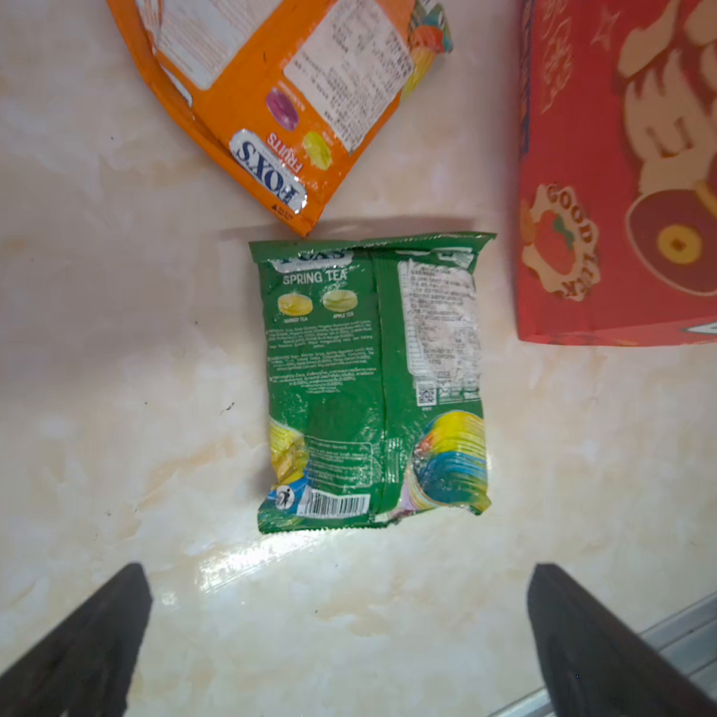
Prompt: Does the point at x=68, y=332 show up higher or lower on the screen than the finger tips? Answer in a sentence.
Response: In the image, the point at x=68, y=332 appears higher than the finger tips.

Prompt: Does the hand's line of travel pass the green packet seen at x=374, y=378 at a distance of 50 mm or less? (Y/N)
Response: Y

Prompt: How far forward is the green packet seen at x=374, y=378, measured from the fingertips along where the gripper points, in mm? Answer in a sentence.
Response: It's 113 mm.

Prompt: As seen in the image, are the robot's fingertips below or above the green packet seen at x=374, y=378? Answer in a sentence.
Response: The robot's fingertips appear below the green packet seen at x=374, y=378 in the image.

